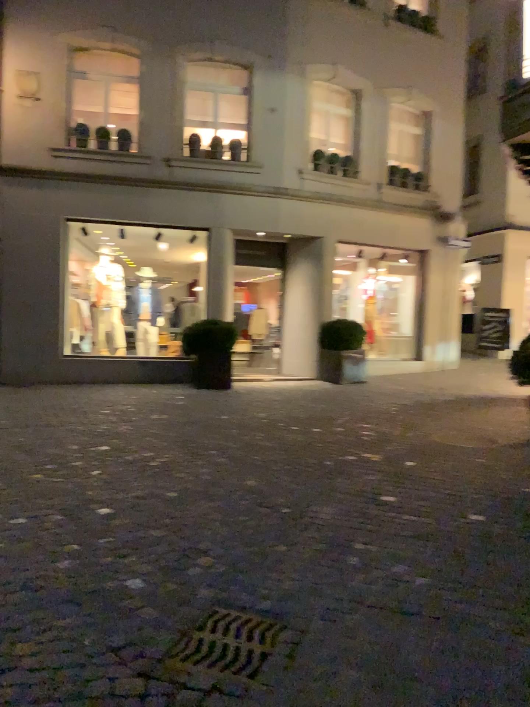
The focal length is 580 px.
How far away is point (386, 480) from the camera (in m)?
4.60

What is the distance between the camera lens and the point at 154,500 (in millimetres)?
4043

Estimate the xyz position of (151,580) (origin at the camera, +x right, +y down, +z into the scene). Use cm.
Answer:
(-56, 117, 292)

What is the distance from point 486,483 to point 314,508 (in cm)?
148

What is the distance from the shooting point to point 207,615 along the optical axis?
103 inches

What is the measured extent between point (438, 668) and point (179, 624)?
1.08 meters

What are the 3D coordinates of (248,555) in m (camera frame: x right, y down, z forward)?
(-0.09, 1.17, 3.26)

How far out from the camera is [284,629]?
2518mm

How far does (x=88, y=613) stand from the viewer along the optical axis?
101 inches

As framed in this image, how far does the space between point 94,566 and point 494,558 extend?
7.09 feet

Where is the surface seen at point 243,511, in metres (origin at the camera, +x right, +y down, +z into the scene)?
(-0.14, 1.11, 3.92)

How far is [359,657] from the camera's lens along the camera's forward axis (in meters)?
2.31

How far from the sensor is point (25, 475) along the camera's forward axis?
4324mm

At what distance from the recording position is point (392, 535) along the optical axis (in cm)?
355

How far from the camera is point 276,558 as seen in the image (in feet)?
10.6
